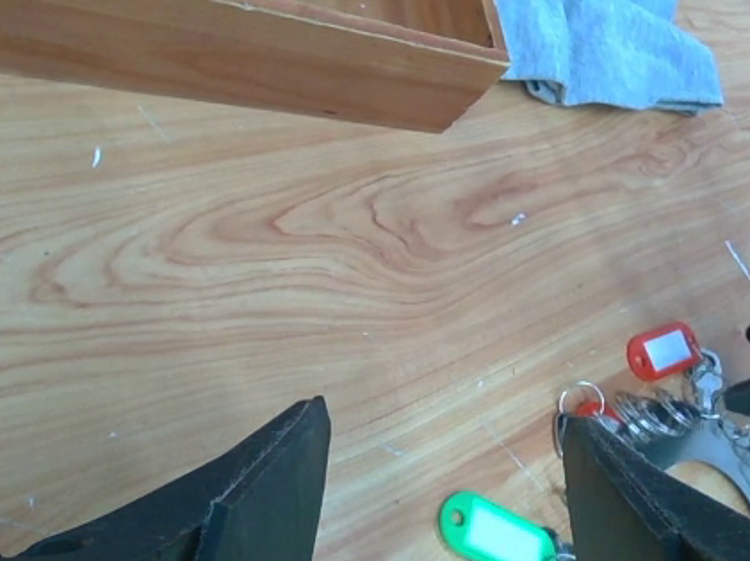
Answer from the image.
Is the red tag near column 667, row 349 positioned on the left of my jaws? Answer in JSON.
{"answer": false}
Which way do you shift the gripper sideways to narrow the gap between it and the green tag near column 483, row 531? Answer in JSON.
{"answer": "right"}
